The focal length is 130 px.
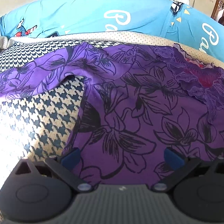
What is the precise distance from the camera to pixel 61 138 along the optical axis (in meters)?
0.178

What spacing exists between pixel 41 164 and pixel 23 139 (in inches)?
4.83

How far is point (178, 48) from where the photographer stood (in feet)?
0.976

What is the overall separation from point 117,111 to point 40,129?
0.126 m

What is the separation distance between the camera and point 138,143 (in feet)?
0.570

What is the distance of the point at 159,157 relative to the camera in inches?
6.40

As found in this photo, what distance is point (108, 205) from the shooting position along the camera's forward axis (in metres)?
0.046

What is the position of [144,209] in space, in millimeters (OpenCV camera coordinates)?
(13, 41, 42)

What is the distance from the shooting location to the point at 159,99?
211mm

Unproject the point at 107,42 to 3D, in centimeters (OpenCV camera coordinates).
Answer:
(-1.8, -20.9, 34.8)

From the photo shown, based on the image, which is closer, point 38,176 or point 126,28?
point 38,176

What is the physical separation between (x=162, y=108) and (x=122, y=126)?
0.078 meters

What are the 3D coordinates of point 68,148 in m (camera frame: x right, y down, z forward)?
(-0.055, 0.045, 0.150)

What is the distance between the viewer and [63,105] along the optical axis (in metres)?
0.213

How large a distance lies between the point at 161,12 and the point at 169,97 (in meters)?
0.296

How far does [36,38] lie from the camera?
0.346 m

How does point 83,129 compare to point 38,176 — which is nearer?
point 38,176

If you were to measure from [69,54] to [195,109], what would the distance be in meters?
0.292

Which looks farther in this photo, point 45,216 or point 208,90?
point 208,90

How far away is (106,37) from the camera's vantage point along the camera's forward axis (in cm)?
34.2

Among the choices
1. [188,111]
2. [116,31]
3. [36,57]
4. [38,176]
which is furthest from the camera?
[116,31]

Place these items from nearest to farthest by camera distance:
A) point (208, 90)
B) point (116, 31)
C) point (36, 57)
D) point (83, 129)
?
point (83, 129) < point (208, 90) < point (36, 57) < point (116, 31)

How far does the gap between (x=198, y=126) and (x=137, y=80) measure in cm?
14.3
